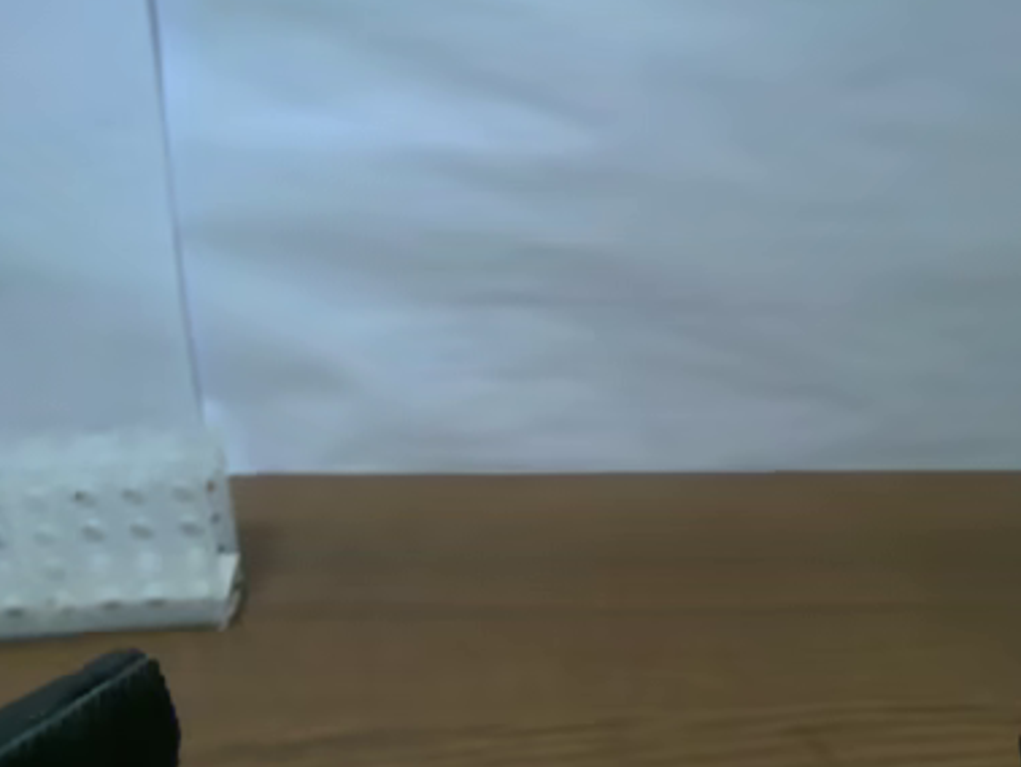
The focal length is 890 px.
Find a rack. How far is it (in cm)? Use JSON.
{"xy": [14, 538], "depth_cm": 42.1}
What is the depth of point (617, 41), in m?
0.537
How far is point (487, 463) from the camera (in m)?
0.638
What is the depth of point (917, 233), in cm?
59.9
